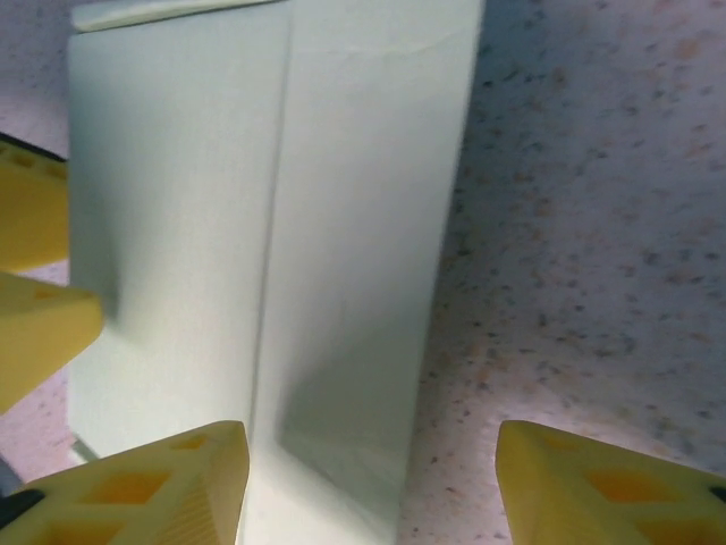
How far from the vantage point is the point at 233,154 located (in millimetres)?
108

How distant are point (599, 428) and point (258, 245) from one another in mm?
92

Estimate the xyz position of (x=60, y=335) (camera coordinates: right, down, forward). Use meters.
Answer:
(-0.083, 0.016, 0.120)

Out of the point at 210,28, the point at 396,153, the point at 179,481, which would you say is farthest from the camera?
the point at 210,28

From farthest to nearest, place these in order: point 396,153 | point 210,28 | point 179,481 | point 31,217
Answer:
point 31,217 > point 210,28 > point 396,153 > point 179,481

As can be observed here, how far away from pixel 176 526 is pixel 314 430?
1.76 inches

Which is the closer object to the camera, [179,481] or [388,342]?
[179,481]

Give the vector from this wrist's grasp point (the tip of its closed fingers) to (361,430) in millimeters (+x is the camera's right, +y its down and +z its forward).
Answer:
(-2, -1, 5)

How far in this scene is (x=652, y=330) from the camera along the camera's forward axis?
0.315ft

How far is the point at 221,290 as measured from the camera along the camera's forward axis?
0.114m

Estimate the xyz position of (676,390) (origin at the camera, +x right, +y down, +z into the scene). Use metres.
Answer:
(0.067, 0.024, 0.095)

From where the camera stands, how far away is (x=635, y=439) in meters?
0.100

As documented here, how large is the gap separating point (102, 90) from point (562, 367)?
0.152 meters

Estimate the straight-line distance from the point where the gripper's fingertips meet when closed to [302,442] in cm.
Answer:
2.2

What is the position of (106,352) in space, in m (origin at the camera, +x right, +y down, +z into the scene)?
(-0.086, 0.025, 0.146)

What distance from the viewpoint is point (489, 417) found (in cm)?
11.8

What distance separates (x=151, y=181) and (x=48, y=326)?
1.86 inches

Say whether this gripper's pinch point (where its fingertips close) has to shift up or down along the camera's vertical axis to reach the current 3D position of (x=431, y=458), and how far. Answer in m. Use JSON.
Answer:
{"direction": "down", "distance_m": 0.018}

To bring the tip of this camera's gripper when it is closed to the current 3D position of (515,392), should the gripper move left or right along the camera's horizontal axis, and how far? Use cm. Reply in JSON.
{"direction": "right", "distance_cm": 3.7}

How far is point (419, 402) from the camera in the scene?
12.9 cm

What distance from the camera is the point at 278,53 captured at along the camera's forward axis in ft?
0.324

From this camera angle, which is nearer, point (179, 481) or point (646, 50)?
point (179, 481)

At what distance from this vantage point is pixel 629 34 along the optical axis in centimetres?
9.4

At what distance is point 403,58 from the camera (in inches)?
3.32

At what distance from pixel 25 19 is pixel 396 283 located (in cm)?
28.5

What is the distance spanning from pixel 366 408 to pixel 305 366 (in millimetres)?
18
